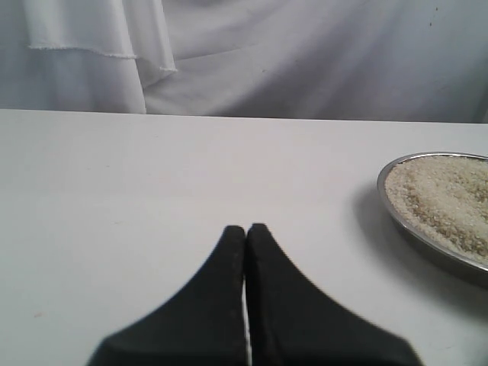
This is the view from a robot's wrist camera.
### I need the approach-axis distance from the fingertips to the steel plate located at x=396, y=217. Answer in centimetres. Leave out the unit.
22.2

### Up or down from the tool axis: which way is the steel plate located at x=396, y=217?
down

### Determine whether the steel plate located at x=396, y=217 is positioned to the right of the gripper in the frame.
yes

